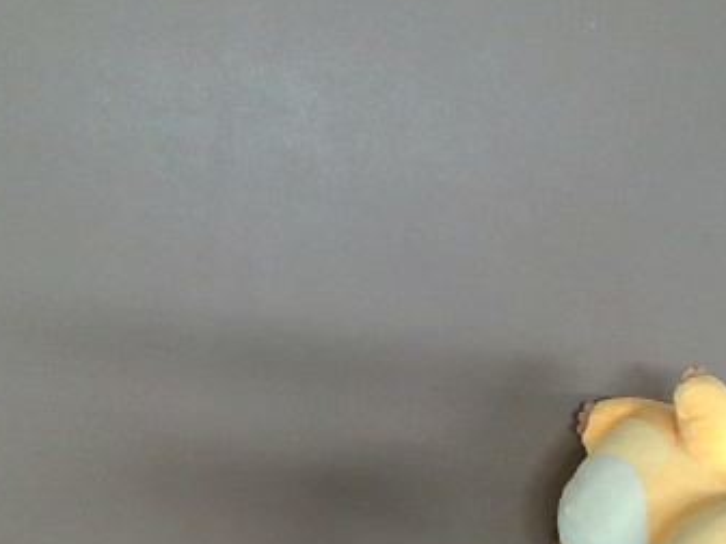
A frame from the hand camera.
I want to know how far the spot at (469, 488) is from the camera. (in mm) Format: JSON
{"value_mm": 593}
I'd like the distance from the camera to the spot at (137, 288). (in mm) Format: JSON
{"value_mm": 557}
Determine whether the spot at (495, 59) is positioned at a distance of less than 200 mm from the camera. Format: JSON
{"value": false}
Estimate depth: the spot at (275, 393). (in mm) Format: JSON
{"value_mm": 574}
